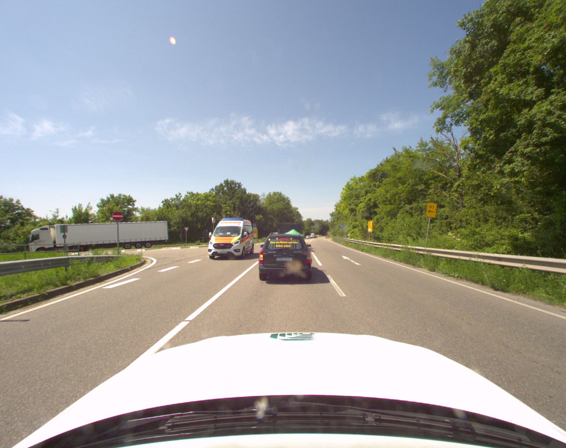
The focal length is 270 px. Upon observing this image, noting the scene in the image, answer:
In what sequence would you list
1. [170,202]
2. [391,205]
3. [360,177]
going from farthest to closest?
1. [170,202]
2. [360,177]
3. [391,205]

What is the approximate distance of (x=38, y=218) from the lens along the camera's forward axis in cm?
5286

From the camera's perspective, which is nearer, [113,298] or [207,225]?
[113,298]

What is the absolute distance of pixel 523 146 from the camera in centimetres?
840

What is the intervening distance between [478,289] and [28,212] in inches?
2598

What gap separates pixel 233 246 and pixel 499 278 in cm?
1207

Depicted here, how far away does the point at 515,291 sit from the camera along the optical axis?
6320 mm

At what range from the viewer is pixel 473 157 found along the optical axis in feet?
32.7

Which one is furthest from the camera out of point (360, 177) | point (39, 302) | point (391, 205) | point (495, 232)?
point (360, 177)

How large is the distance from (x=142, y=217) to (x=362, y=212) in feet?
125

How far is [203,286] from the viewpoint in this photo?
7665mm

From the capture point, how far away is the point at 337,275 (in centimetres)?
924

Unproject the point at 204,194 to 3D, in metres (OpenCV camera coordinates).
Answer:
(-18.39, -6.82, 64.14)

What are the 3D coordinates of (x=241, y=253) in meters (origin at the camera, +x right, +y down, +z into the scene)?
(-2.38, 1.67, 15.74)

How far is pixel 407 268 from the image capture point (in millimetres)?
10885

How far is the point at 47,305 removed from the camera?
5.84 meters

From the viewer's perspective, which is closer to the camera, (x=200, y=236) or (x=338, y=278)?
(x=338, y=278)

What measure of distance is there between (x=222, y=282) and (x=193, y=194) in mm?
57637

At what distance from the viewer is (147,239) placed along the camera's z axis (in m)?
41.3

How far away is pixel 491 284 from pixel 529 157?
475 cm

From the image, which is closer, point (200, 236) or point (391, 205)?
point (391, 205)

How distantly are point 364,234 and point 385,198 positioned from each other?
8.27m

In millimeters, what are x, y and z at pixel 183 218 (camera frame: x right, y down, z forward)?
(-19053, -960, 52269)
